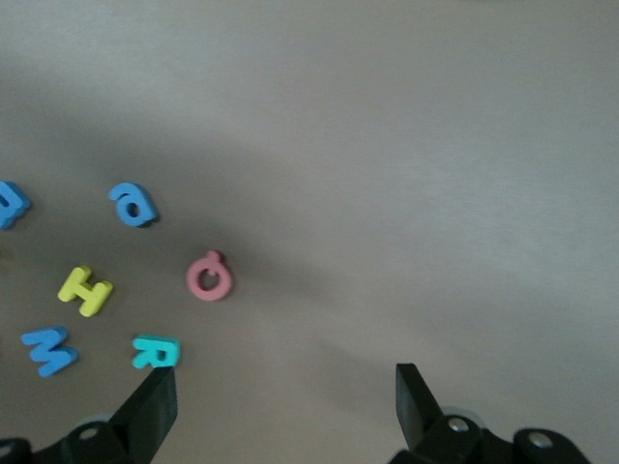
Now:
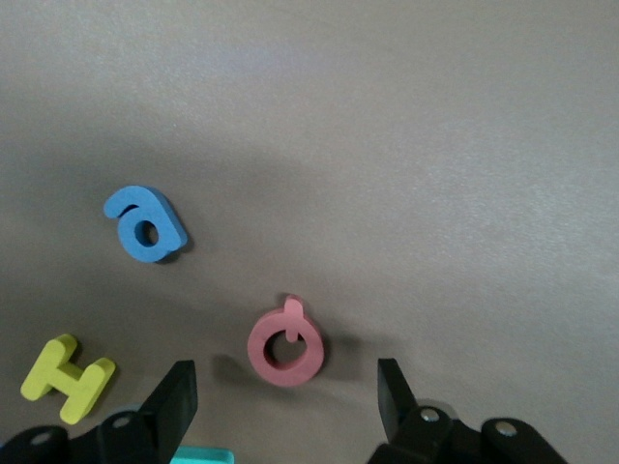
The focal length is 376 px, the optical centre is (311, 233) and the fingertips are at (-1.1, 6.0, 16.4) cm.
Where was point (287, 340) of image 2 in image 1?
[209, 275]
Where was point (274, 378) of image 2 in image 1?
[202, 295]
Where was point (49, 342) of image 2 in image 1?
[75, 268]
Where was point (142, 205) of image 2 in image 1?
[131, 193]
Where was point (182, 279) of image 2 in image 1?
[152, 237]
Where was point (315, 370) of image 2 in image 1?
[226, 292]
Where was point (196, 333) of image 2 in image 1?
[159, 268]
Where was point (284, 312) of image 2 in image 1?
[208, 259]
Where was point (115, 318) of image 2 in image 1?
[113, 257]
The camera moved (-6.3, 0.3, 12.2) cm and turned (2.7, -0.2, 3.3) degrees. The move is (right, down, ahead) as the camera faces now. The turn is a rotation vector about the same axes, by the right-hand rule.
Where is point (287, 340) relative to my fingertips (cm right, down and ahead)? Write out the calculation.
Same point in image 1: (209, 275)
Lens distortion: small
Corrected for the turn = (209, 275) rotated by (-2.7, 0.2, -3.3) degrees = (213, 299)
Disparity in x = 213 - 287 = -74 px
Pixels from centre = 213 - 311 = -98 px
Depth = (focal length × move right - pixels from centre × move ahead) / disparity = (376 × (-6.3) - (-98) × 12.2) / (-74) = (-2368.8 - (-1195.6)) / (-74) = -1173.2 / (-74) = 15.9 cm
Right of the camera = (x - centre x) × depth / focal length = (287 - 311) × 15.9 / 376 = -1.0 cm
Down from the camera = (y - centre y) × depth / focal length = (340 - 233) × 15.9 / 376 = 4.5 cm
Offset = (right, down, depth) - fingertips = (-1.0, 4.5, 15.9) - (-1.1, 6.0, 16.4) = (0.1, -1.5, -0.5) cm
Between the fingers? maybe
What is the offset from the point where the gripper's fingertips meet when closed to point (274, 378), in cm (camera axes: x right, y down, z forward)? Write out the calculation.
Same point in image 1: (202, 295)
Lens distortion: small
Corrected for the turn = (202, 295) rotated by (-2.7, 0.2, -3.3) degrees = (207, 319)
Disparity in x = 207 - 274 = -67 px
Pixels from centre = 207 - 311 = -104 px
Depth = (focal length × move right - pixels from centre × move ahead) / disparity = (376 × (-6.3) - (-104) × 12.2) / (-67) = (-2368.8 - (-1268.8)) / (-67) = -1100 / (-67) = 16.4 cm
Right of the camera = (x - centre x) × depth / focal length = (274 - 311) × 16.4 / 376 = -1.6 cm
Down from the camera = (y - centre y) × depth / focal length = (378 - 233) × 16.4 / 376 = 6.3 cm
Offset = (right, down, depth) - fingertips = (-1.6, 6.3, 16.4) - (-1.1, 6.0, 16.4) = (-0.5, 0.3, 0.0) cm
Between the fingers? yes
